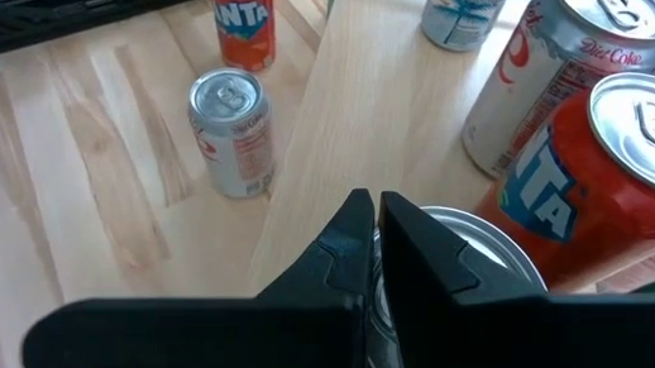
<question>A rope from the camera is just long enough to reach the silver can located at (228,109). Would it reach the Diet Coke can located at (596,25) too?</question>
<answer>yes</answer>
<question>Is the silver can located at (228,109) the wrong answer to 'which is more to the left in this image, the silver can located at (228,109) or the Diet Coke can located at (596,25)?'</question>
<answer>no</answer>
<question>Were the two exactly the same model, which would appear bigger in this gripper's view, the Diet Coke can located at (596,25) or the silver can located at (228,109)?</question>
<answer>the Diet Coke can</answer>
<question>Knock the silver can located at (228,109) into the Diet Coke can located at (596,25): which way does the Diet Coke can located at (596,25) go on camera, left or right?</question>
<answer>right</answer>
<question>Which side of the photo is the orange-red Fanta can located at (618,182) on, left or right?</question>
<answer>right</answer>
